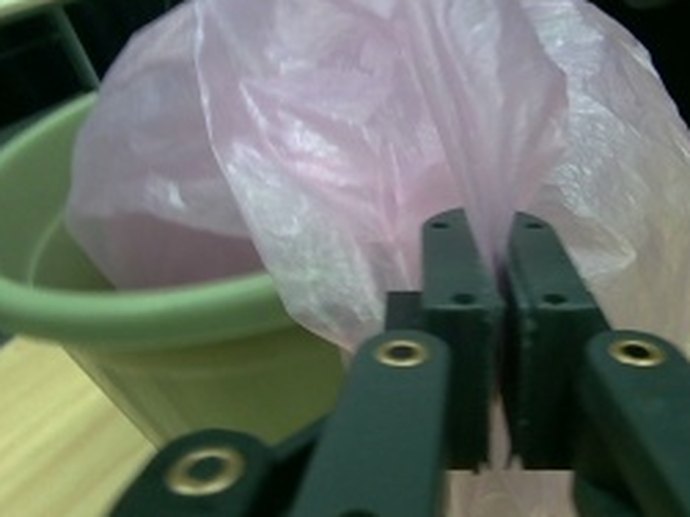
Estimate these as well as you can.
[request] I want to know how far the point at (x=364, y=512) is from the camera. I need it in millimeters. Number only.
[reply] 51
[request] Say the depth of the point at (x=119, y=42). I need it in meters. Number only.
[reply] 2.093
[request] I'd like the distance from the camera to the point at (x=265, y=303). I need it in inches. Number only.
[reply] 4.9
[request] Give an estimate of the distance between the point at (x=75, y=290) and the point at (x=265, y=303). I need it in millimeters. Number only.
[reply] 141
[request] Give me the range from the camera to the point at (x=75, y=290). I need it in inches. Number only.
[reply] 9.4
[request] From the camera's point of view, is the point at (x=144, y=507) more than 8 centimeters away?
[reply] no
